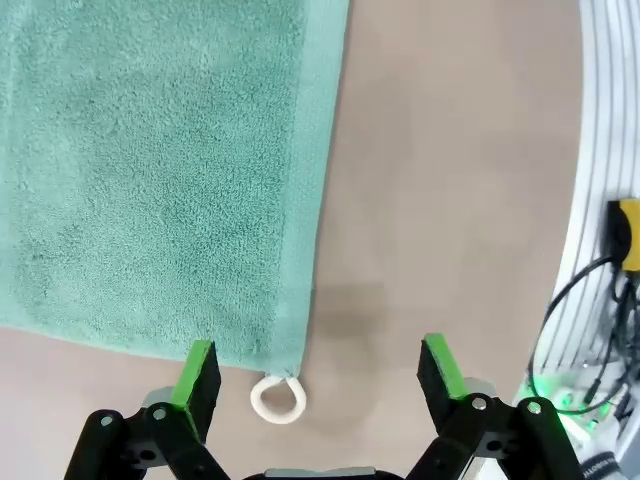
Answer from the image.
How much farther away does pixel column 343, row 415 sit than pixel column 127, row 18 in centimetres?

I'd say 6.2 cm.

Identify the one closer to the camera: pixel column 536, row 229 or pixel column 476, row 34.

Pixel column 476, row 34, by the look of it.

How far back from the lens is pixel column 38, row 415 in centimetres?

Somewhere near 17.4 cm.

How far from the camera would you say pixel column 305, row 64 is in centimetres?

About 14.5 cm.

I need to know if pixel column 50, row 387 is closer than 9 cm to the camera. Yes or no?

no

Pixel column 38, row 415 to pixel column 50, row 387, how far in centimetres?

Approximately 3.6 cm.

